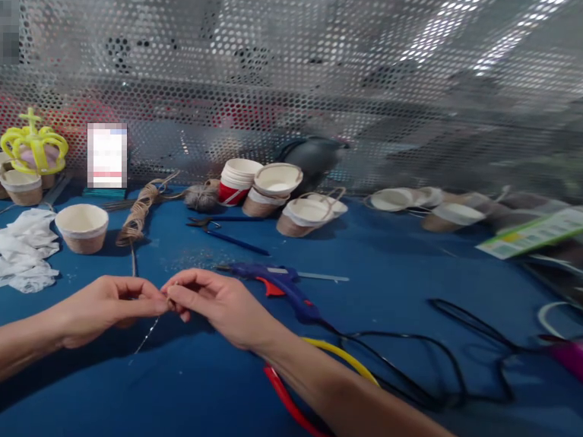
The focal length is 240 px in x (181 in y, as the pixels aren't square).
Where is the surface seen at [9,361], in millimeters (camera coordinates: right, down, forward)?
(-190, 148, 105)

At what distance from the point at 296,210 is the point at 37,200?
1.626ft

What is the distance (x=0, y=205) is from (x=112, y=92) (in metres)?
0.346

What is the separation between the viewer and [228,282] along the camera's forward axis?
0.243 metres

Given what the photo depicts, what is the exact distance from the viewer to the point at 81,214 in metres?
0.264

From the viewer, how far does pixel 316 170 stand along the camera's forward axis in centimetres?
55.9

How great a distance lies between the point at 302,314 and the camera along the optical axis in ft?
1.185

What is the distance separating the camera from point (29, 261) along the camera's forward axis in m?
0.207

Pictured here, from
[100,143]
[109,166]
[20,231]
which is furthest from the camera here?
[109,166]

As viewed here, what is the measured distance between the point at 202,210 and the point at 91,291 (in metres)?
0.335

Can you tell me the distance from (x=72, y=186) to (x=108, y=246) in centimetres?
23.3

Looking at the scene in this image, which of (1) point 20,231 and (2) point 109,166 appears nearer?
(1) point 20,231

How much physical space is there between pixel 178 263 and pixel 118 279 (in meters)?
0.161

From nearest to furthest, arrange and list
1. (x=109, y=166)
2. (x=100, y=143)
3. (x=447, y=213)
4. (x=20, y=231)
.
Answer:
(x=20, y=231), (x=100, y=143), (x=109, y=166), (x=447, y=213)

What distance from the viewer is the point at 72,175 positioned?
0.409m

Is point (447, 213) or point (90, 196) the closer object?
point (90, 196)

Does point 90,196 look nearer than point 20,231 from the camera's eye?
No

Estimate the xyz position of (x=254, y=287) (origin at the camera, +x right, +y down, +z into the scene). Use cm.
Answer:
(-4.4, 13.4, 38.4)

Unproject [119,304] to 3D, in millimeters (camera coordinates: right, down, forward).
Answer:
(-125, 97, 165)

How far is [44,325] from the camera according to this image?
0.405ft

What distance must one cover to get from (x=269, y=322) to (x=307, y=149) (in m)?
0.415

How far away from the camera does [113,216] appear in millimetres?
364

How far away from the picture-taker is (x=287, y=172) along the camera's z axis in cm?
55.3
